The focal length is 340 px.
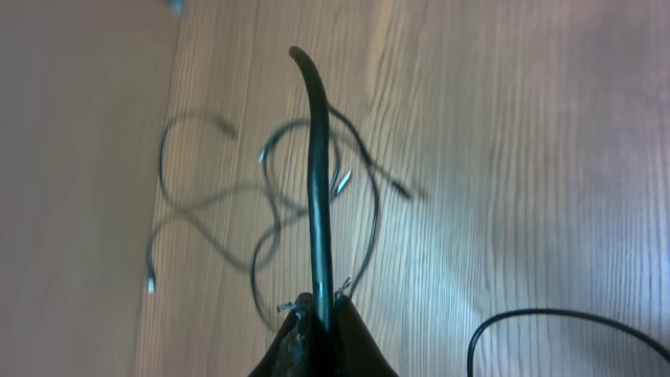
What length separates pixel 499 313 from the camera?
0.387 m

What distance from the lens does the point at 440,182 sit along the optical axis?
0.426m

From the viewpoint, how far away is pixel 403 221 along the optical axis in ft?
1.438

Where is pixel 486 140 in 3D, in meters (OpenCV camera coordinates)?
(0.188, -0.056, 0.412)

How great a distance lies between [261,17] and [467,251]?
0.481 metres

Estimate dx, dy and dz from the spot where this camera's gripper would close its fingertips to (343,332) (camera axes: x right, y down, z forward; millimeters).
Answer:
(3, -5, -25)

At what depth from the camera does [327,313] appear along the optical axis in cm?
7.9

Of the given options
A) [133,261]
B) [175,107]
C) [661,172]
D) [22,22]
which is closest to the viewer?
[661,172]

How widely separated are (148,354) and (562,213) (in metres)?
0.654

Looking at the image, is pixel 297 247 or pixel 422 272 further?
pixel 297 247

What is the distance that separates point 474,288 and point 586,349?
121mm

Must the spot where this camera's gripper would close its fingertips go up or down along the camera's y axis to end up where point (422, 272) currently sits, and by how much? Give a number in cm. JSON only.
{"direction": "down", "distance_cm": 7.2}

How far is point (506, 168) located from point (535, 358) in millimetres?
214

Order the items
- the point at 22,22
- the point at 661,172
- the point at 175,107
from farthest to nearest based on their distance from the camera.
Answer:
1. the point at 175,107
2. the point at 22,22
3. the point at 661,172

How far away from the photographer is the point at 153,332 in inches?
22.56

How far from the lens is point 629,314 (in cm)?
34.4

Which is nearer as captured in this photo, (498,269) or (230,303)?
(498,269)

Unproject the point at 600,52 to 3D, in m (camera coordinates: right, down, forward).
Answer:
(0.301, -0.151, 0.378)

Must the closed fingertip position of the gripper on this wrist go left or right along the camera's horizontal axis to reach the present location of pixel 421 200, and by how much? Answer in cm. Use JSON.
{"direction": "right", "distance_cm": 11.4}

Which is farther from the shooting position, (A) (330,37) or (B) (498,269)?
(A) (330,37)

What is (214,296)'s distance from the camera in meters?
0.534

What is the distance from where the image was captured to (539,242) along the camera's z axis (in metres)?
0.380

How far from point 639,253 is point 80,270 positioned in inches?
27.64

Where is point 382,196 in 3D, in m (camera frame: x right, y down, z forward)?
(0.067, 0.013, 0.452)

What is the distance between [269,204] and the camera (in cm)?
51.4

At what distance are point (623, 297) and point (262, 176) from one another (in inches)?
18.28

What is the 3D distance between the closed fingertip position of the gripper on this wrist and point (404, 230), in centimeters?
35.5
